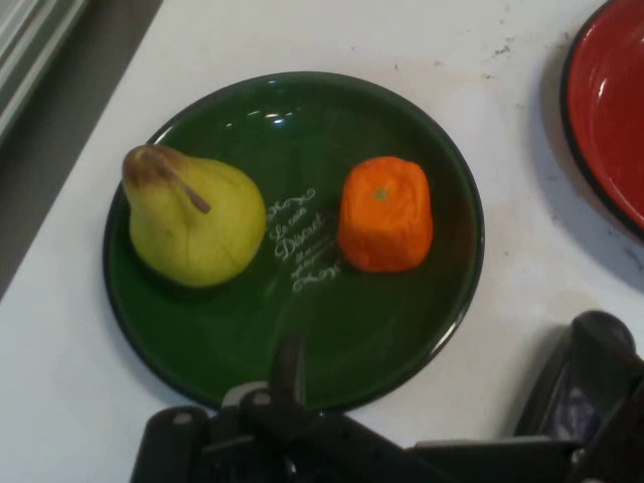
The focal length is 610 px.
- 3D distance between the pear at (190, 226) and the green plate at (222, 342): 8.0 cm.
- the pear width estimate: 7.7 cm.
- estimated width of the orange fruit: 5.3 cm.
